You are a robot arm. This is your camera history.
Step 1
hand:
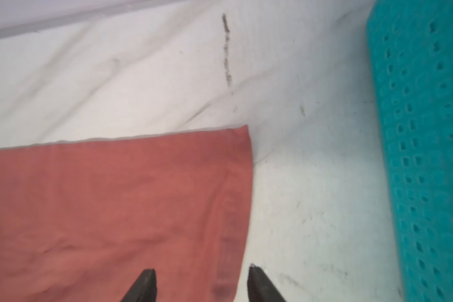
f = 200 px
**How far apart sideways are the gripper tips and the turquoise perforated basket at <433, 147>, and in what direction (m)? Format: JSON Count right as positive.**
{"right_m": 0.136}

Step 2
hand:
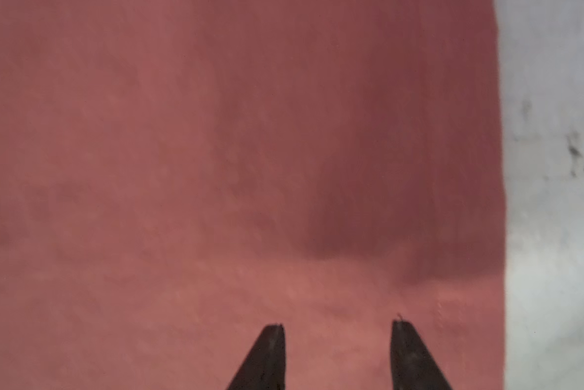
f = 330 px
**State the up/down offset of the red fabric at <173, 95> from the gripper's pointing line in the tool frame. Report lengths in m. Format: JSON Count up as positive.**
{"up_m": 0.055}

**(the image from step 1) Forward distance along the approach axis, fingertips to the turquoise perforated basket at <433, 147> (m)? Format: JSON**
{"result_m": 0.043}

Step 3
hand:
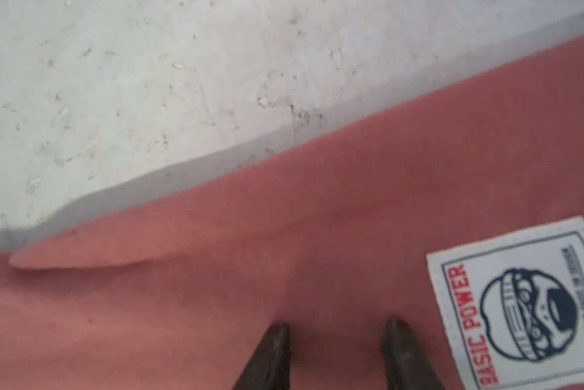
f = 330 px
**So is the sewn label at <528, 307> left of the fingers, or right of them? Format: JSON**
{"result": "right"}

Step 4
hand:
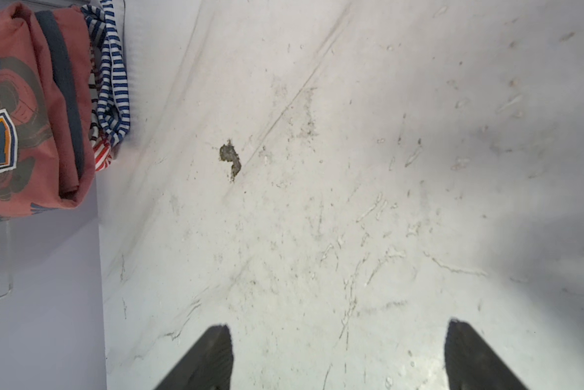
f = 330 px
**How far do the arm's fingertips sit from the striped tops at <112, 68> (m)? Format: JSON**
{"result_m": 0.445}

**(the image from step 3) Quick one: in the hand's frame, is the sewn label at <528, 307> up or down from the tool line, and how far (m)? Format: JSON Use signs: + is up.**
{"up_m": 0.017}

